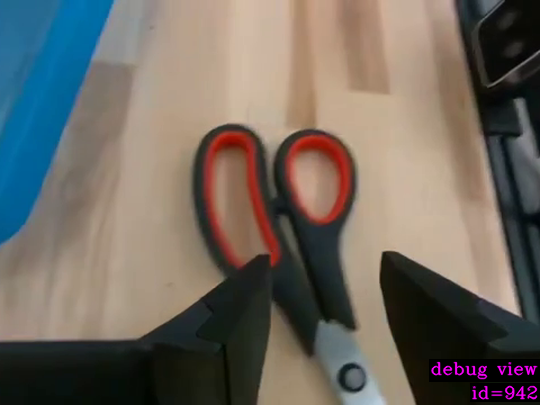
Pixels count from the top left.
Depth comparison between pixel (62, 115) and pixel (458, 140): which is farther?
Pixel (458, 140).
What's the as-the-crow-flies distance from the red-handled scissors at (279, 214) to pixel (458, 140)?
Approx. 0.119 metres.
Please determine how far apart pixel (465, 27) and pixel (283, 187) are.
Approx. 0.177 metres.
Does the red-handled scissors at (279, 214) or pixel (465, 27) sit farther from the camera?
Pixel (465, 27).
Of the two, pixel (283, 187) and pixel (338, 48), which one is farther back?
Pixel (338, 48).
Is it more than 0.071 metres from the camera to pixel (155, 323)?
Yes.
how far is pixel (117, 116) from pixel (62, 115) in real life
Approx. 0.025 metres.
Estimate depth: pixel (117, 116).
Approx. 0.173 metres.
